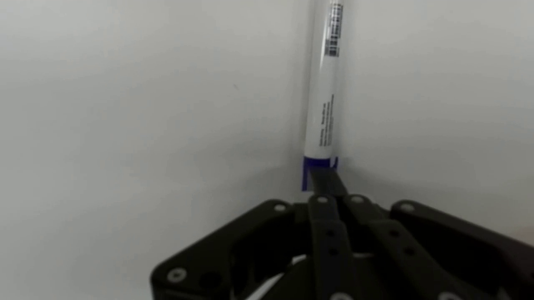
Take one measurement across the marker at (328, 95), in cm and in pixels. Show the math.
Actual span ≈ 2.0 cm
Opposite edges: (308, 94), (341, 97)
Apparent span = √((341 - 308)² + (97 - 94)²) = 33 px
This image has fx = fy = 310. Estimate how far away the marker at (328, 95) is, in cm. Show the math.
Distance from the camera = focal length × actual span / apparent span = 310 × 2.0 / 33 = 18.8 cm
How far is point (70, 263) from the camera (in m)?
0.21
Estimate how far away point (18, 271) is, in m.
0.21
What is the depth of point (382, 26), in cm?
17.2
